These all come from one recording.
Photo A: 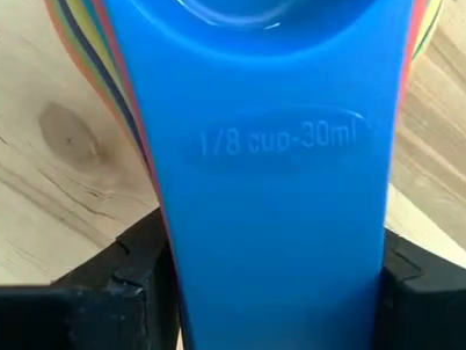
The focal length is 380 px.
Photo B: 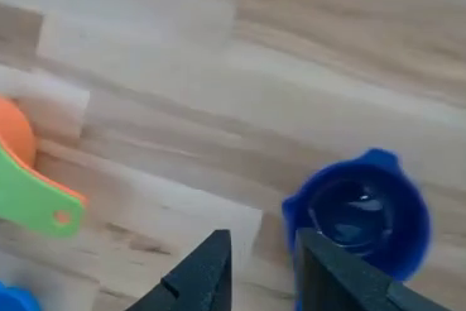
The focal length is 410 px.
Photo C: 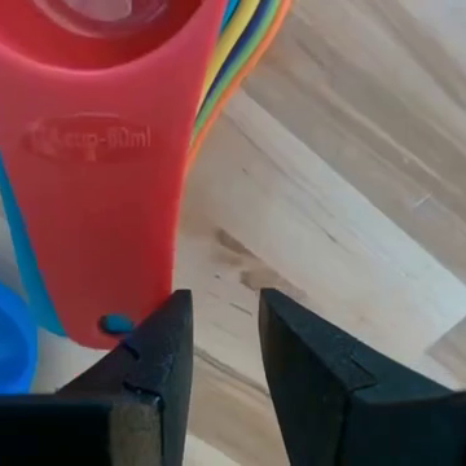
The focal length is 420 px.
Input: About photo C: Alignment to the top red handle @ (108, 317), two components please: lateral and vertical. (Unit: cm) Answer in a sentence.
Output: In the plane at right angles to the fingers, the tool must move to align with the top red handle @ (108, 317) by 3.2 centimeters left and 0.3 centimeters down.
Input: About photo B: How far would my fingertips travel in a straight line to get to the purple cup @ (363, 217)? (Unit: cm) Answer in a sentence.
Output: The distance from the fingertips to the purple cup @ (363, 217) is 16.9 centimeters.
